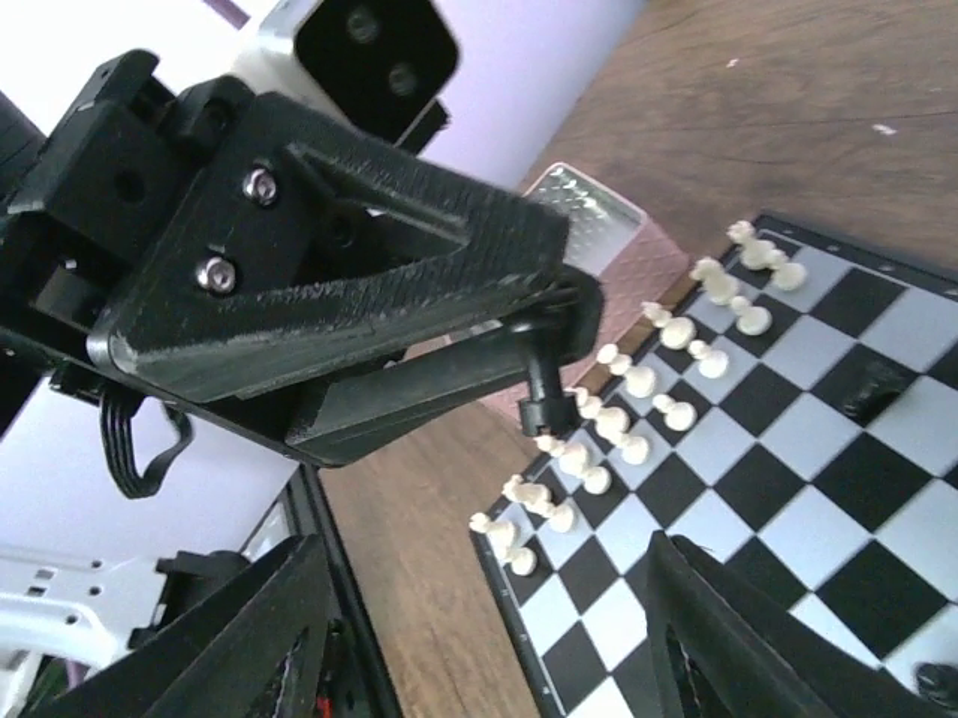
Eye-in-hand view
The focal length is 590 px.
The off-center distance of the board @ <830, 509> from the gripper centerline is 142 mm to the right.
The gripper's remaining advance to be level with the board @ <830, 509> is 119 mm.
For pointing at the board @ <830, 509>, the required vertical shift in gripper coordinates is down.
